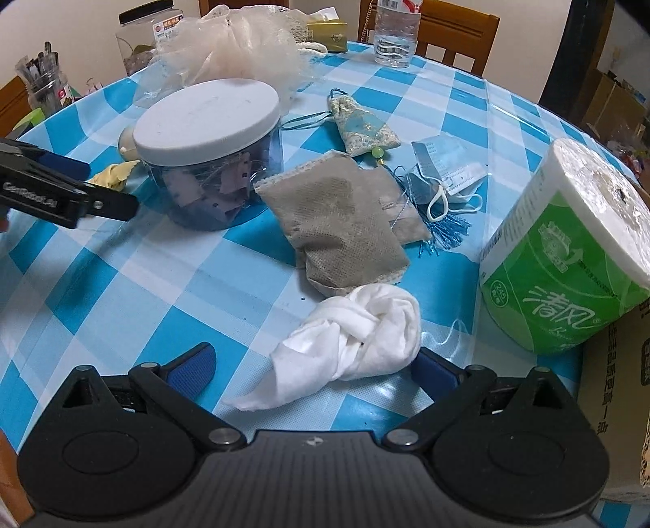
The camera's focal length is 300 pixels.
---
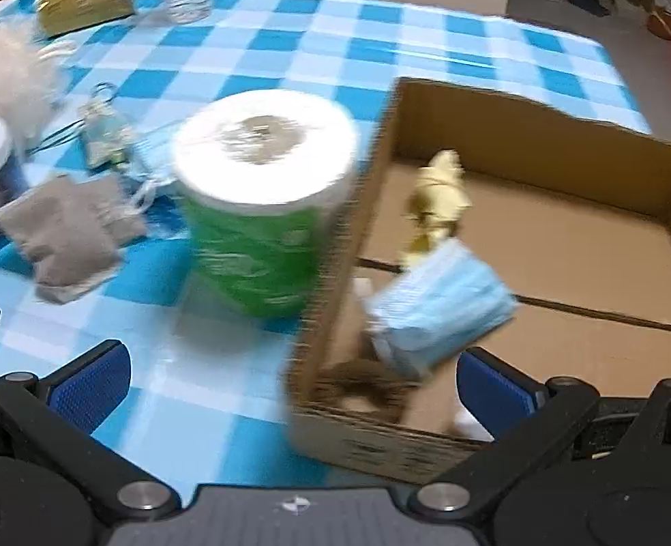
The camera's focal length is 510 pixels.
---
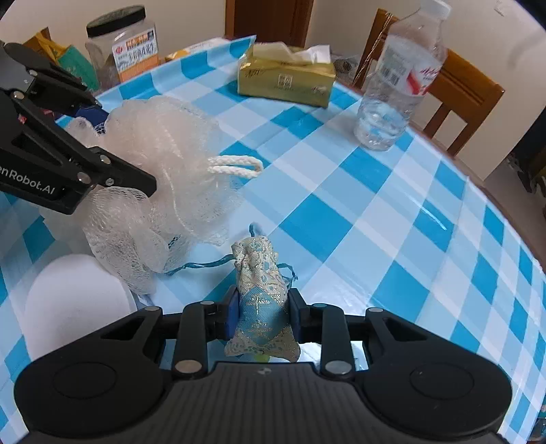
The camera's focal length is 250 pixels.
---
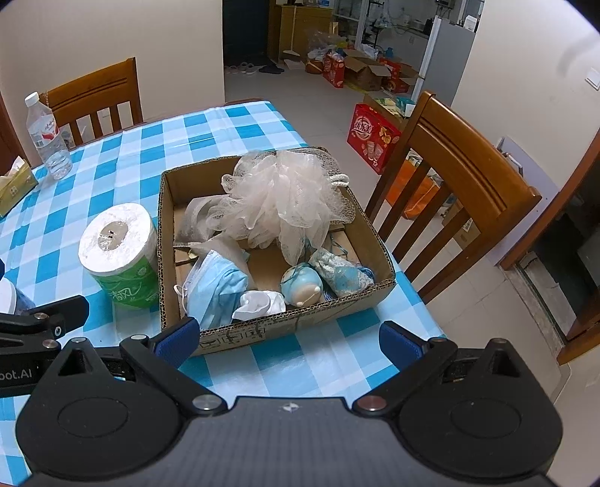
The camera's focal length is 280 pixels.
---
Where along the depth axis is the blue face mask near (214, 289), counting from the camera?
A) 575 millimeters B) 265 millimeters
B) 265 millimeters
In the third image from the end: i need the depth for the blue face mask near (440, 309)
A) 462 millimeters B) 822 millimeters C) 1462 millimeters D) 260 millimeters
D) 260 millimeters
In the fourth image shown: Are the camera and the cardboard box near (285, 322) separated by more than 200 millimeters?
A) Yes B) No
A) Yes
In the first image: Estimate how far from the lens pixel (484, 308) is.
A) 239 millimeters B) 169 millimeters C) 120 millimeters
B) 169 millimeters
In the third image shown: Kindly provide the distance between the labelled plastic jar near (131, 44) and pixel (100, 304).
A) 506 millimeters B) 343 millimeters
B) 343 millimeters
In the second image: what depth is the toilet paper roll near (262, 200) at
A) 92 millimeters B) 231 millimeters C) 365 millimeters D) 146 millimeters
B) 231 millimeters
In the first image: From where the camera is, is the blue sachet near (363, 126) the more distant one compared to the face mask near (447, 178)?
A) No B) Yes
B) Yes
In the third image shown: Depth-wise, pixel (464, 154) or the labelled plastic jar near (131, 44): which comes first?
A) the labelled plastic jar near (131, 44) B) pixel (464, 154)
A) the labelled plastic jar near (131, 44)
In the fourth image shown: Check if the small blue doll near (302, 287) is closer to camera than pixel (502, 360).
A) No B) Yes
A) No
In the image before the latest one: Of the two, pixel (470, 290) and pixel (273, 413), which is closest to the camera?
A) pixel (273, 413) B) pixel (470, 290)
A) pixel (273, 413)
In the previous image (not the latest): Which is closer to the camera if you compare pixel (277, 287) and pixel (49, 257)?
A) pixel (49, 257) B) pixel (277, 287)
B) pixel (277, 287)
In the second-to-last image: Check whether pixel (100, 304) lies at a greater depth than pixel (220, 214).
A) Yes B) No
B) No
